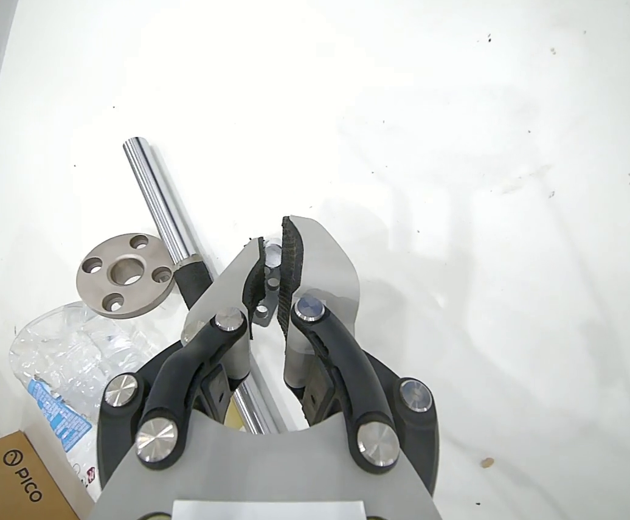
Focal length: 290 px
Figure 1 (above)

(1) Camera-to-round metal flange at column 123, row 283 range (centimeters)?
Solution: 16.1 centimeters
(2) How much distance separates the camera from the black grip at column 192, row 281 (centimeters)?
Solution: 15.4 centimeters
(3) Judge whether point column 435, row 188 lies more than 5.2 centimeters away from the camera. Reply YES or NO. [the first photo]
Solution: YES
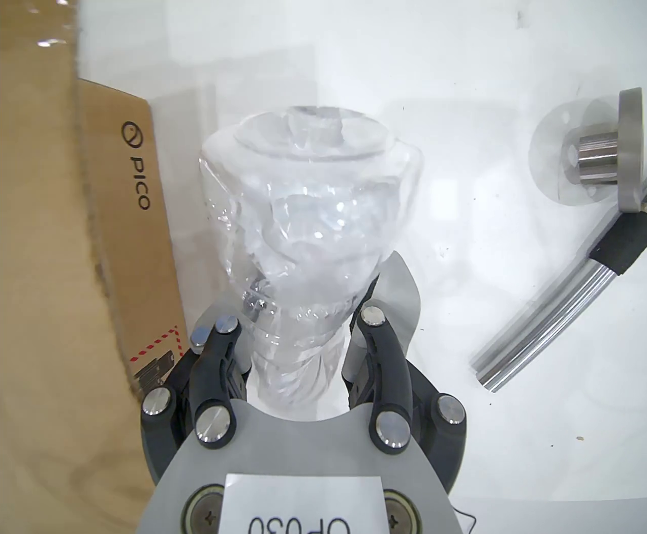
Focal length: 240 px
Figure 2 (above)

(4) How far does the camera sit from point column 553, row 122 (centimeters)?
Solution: 12.5 centimeters
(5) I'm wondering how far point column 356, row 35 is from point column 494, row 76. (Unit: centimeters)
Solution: 8.1 centimeters
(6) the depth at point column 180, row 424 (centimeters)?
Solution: 6.6 centimeters
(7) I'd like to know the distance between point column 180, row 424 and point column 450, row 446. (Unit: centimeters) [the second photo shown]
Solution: 7.5 centimeters
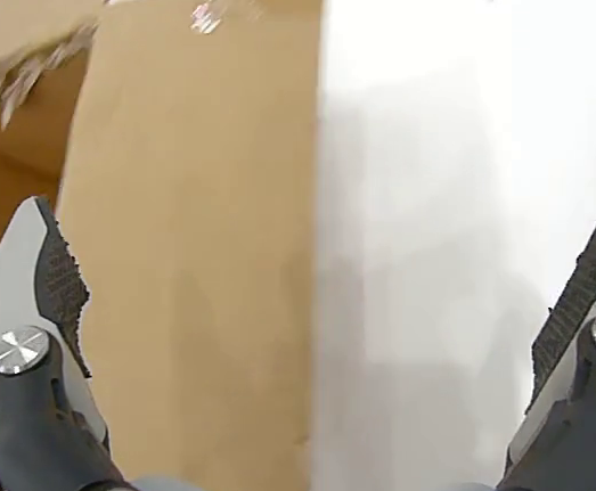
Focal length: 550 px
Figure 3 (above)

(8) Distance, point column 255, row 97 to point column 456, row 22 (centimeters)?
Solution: 18.7 centimeters
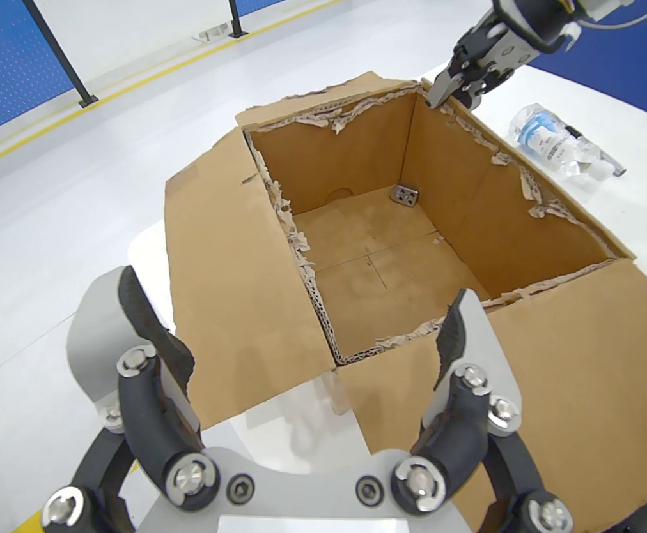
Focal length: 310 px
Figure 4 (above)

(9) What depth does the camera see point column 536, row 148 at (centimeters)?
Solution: 53.8 centimeters
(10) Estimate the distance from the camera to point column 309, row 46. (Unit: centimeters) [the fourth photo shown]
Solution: 238.5 centimeters
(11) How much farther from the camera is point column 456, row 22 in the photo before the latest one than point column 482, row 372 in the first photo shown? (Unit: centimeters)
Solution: 20.7 centimeters
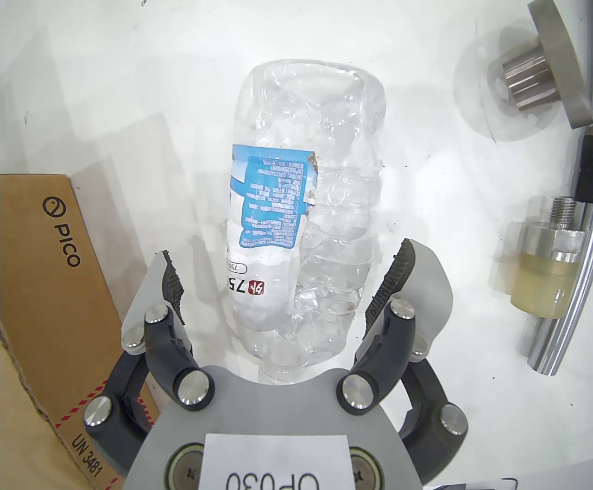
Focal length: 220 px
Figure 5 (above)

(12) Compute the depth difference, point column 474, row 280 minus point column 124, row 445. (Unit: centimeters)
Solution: 6.3 centimeters
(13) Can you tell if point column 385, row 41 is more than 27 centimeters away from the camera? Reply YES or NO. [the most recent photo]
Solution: NO
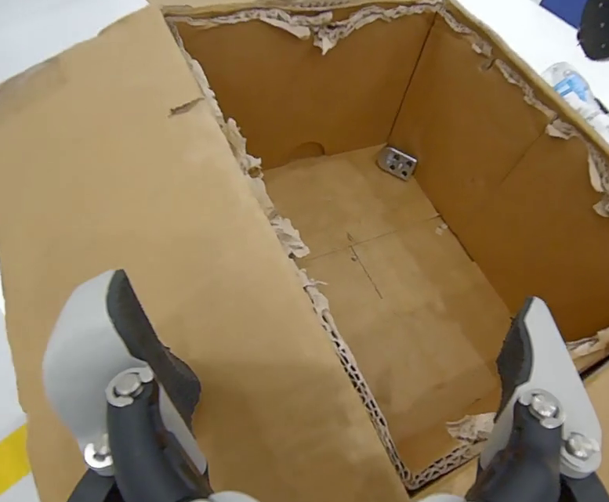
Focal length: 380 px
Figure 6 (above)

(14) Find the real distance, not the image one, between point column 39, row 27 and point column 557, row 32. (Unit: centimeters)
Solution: 175.1 centimeters
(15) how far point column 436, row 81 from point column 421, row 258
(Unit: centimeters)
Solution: 17.9 centimeters
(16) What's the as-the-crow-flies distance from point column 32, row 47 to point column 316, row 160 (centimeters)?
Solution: 155.7 centimeters
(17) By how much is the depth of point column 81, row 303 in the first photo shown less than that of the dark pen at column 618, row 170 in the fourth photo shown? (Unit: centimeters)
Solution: 35.5 centimeters
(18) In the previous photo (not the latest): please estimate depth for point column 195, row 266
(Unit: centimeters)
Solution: 18.3 centimeters
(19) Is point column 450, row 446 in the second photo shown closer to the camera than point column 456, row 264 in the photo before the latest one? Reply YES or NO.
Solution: YES
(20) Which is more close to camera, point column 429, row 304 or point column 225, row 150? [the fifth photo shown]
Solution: point column 429, row 304
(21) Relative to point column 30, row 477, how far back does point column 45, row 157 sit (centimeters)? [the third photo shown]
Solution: 33.7 centimeters
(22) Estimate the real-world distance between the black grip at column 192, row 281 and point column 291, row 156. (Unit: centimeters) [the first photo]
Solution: 8.5 centimeters
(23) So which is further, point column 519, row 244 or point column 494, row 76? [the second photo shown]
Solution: point column 519, row 244
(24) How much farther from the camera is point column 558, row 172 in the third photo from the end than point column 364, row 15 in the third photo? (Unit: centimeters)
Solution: 15.3 centimeters
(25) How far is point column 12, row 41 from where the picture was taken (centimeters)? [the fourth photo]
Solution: 165.6 centimeters
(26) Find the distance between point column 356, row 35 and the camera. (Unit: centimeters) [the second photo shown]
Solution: 13.3 centimeters
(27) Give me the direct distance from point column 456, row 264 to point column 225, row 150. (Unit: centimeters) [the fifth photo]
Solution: 16.3 centimeters
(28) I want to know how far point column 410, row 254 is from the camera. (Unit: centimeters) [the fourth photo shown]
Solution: 43.8 centimeters
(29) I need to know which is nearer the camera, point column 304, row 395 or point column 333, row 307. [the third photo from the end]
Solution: point column 304, row 395
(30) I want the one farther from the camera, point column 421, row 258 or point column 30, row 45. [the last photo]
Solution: point column 30, row 45
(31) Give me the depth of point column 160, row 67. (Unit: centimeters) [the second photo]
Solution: 16.4 centimeters
